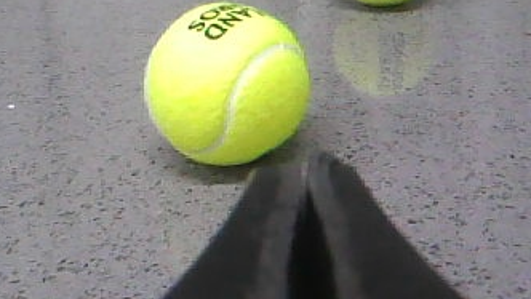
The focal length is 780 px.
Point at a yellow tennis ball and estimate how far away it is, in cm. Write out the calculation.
Location: (227, 85)
Edges: (144, 83), (309, 83)
Span in the image = 309 - 144 = 165 px
True span ≈ 6.7 cm
Depth = focal length × true span / span in the image = 780 × 6.7 / 165 = 31.7 cm
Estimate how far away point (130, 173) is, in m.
0.33
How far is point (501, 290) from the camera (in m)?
0.25
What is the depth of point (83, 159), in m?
0.35
